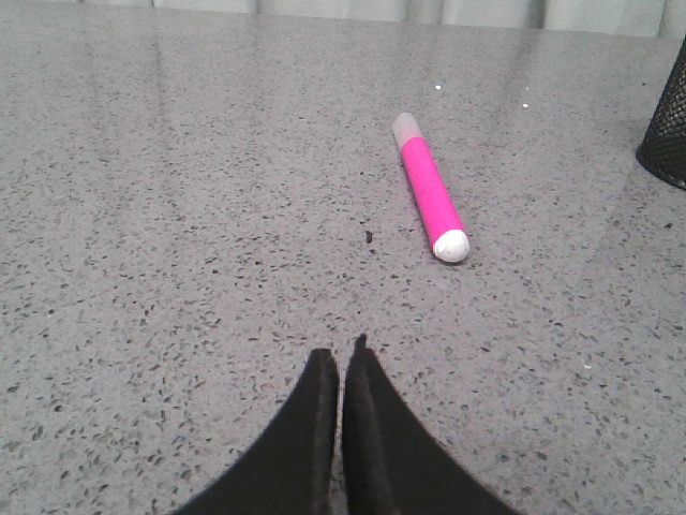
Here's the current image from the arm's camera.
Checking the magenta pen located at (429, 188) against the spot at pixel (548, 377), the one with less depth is the spot at pixel (548, 377).
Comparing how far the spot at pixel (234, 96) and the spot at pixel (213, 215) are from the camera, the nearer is the spot at pixel (213, 215).
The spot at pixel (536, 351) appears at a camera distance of 19 cm.
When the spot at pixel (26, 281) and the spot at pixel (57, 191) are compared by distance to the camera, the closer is the spot at pixel (26, 281).
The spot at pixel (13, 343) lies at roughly 17 cm from the camera.
